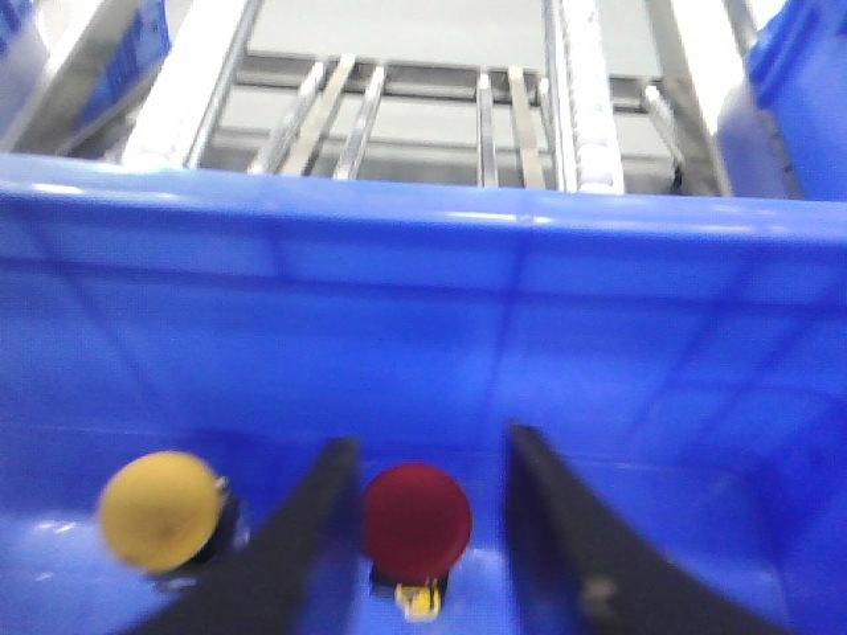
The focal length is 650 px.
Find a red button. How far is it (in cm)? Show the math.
Position in the image: (418, 521)
Opposite edges: (416, 463), (420, 583)
Size in pixels = √((420 - 416)² + (583 - 463)²) = 120 px
Real size ≈ 3.7 cm
Distance from the camera = focal length × real size / size in pixels = 650 × 3.7 / 120 = 20.0 cm
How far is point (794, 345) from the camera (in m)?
0.22
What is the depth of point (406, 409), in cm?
26.6
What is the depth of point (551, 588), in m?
0.08
